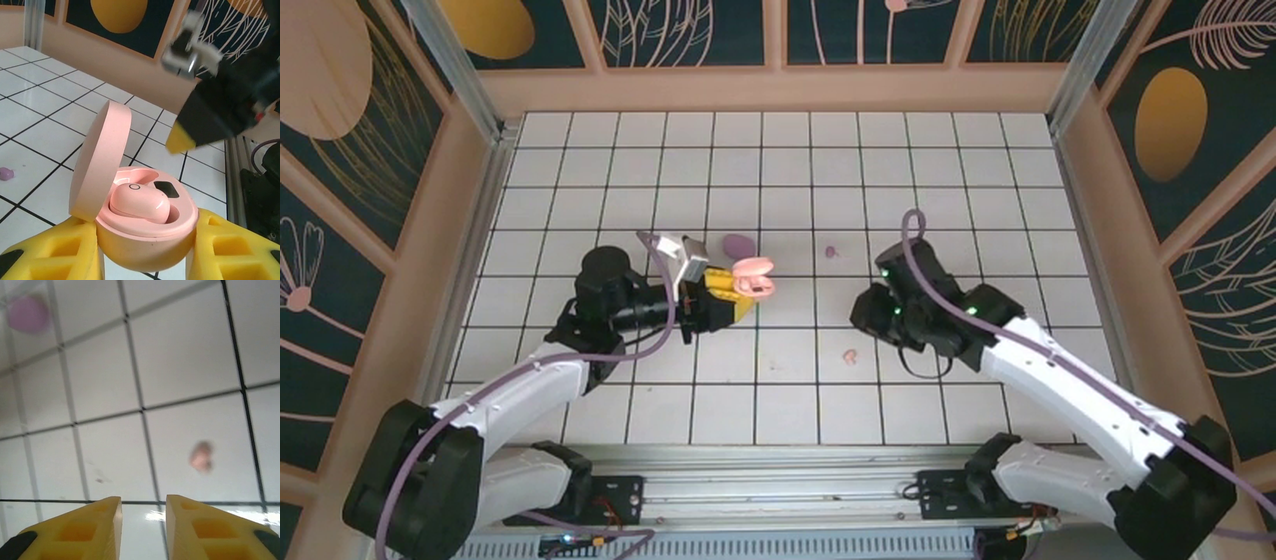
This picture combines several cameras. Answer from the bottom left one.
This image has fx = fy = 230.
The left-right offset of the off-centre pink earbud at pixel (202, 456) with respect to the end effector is 6 cm right.
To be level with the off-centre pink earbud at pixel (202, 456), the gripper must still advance 11 cm.
